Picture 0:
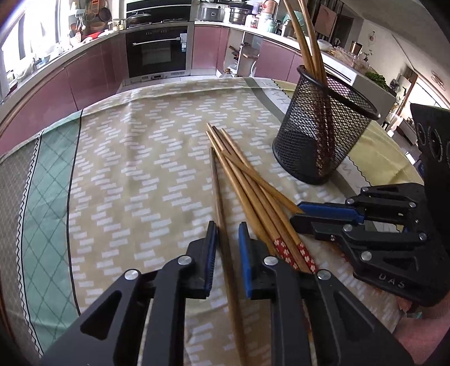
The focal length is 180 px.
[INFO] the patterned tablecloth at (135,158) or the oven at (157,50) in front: The patterned tablecloth
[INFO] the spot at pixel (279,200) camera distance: 5.6 inches
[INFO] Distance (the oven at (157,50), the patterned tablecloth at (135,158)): 87.7 inches
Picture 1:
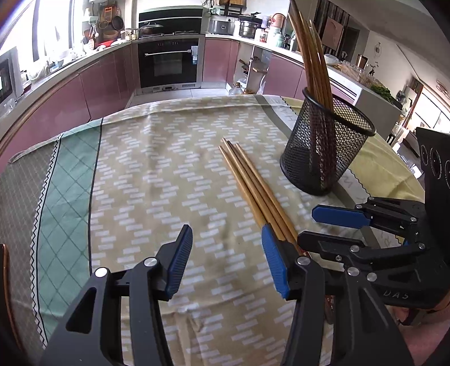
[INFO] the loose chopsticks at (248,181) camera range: 7.1 inches
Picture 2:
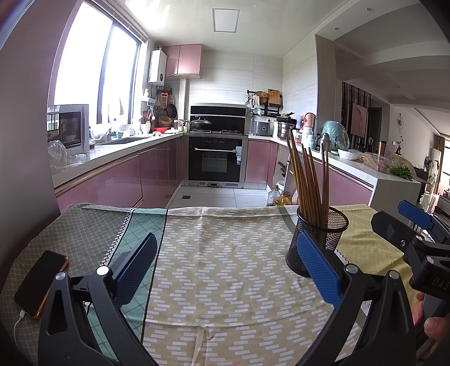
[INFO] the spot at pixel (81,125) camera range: 23.2 inches
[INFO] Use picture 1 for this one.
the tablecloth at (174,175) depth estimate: 7.1 inches
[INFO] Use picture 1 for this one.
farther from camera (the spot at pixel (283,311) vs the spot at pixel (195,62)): The spot at pixel (195,62)
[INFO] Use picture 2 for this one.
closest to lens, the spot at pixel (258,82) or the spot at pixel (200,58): The spot at pixel (200,58)
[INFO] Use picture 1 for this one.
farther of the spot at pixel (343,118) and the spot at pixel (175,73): The spot at pixel (175,73)
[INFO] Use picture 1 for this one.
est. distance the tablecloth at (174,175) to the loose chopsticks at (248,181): 3.1 inches
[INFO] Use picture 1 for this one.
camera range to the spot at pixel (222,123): 10.0 inches
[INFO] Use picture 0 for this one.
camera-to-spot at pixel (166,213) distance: 5.2 inches
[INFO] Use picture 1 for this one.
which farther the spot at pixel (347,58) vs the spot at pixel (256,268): The spot at pixel (347,58)
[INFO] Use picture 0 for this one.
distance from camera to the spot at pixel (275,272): 2.7 inches
